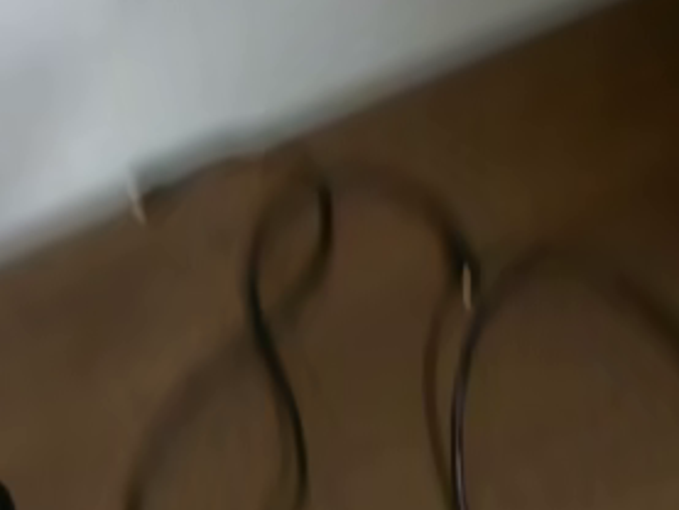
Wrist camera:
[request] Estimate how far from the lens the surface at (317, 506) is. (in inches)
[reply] 16.7 in.
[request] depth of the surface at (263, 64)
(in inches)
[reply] 20.3 in.
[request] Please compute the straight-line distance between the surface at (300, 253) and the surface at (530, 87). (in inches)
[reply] 7.6 in.
